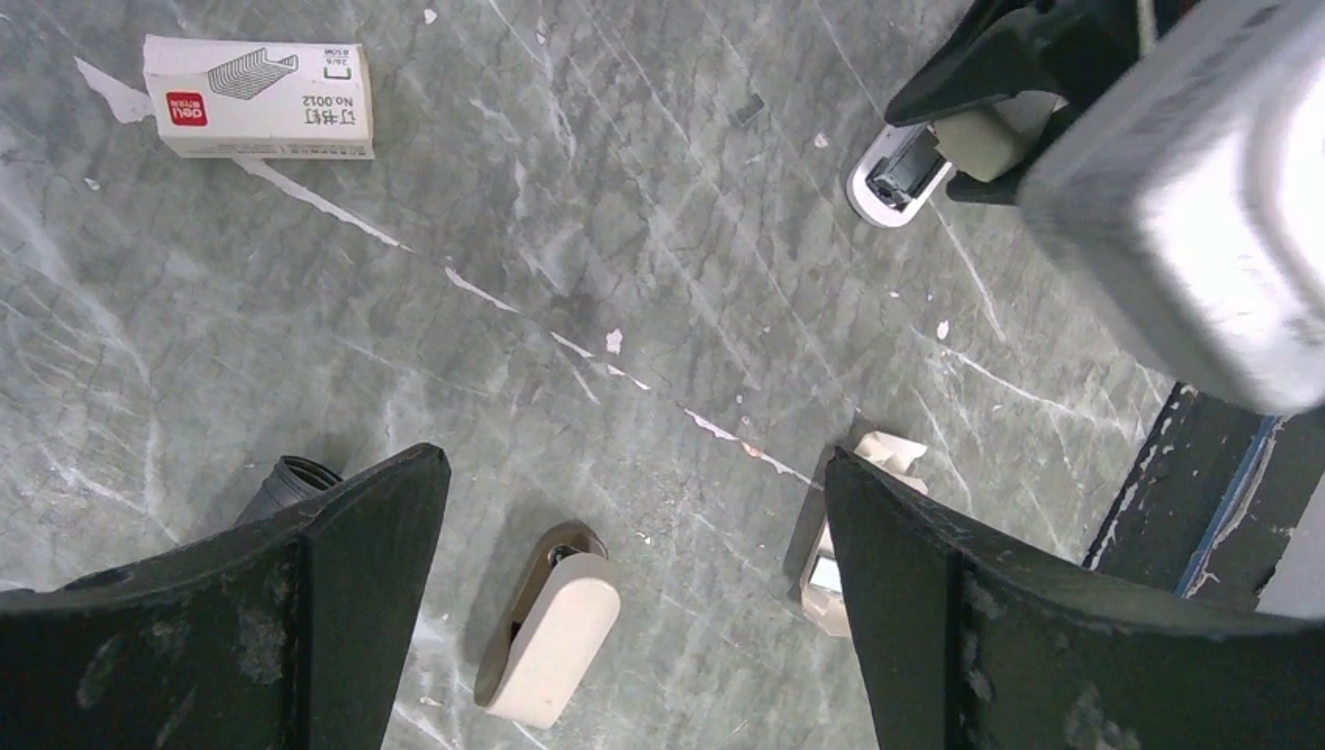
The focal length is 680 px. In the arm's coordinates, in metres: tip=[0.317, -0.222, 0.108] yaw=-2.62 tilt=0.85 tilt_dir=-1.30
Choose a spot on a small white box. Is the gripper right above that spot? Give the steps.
Small white box: pixel (260, 100)
Where the gripper would land: (569, 409)
Offset right in the image ~ -0.091 m
Offset up in the image ~ 0.091 m
Image right, in the arm's axes = (cos(yaw), sin(yaw)) = (cos(-2.62), sin(-2.62)) = (-0.867, -0.498)
Image up, in the arm's axes = (-sin(yaw), cos(yaw)) = (0.498, -0.867)
Move = offset right * image right + offset up * image up = -0.091 * (-0.867, -0.498) + 0.091 * (0.498, -0.867) = (0.124, -0.034) m
New position = tip + move = (0.317, -0.222) + (0.124, -0.034) = (0.441, -0.256) m
Distance to move = sqrt(0.124**2 + (-0.034)**2) = 0.129 m
Lined up (within 0.02 m)? 0.129 >= 0.02, so no
